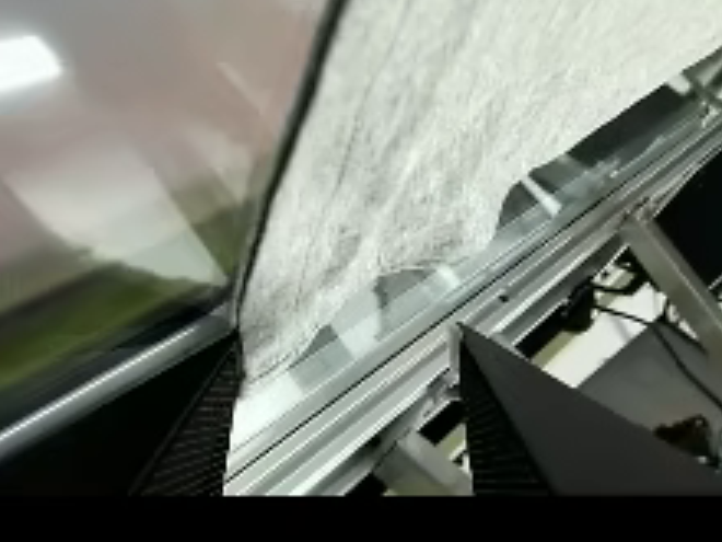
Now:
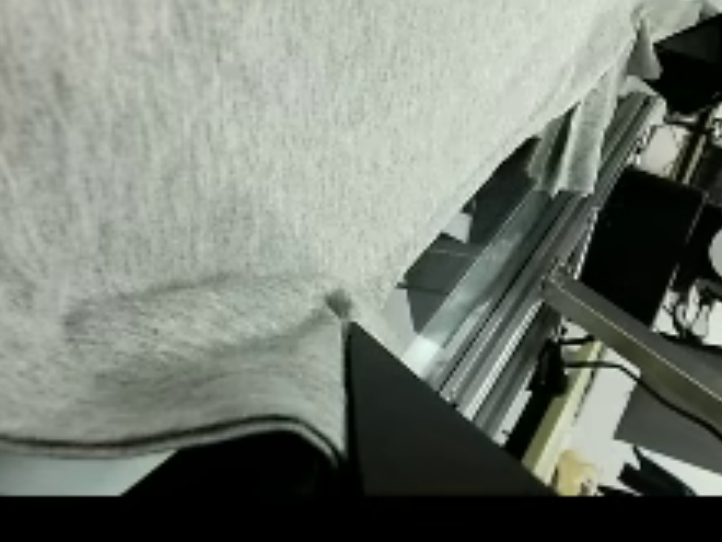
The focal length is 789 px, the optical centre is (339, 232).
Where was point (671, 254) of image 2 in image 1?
out of view
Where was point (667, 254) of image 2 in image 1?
out of view
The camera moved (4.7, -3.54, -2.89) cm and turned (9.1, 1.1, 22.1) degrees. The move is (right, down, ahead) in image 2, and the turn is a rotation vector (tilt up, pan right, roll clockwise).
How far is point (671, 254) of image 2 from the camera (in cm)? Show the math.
In image 1: out of view, so can't triangulate
Depth ~ 64.5 cm
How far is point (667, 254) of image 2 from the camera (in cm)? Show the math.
In image 1: out of view, so can't triangulate
Depth ~ 64.7 cm
